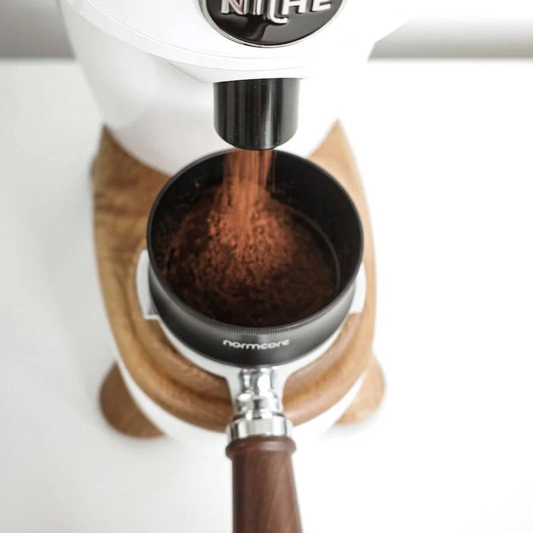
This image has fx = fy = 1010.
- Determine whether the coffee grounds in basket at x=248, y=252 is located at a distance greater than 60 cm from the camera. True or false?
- false
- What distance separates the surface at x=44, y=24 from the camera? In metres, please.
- roughly 0.443 m
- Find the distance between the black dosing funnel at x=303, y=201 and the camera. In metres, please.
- roughly 0.336 m
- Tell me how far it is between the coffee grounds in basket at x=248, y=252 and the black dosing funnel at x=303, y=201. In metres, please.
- roughly 0.027 m
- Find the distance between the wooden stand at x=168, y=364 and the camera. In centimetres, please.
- roughly 31.6 cm
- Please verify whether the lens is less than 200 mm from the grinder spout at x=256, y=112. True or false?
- false
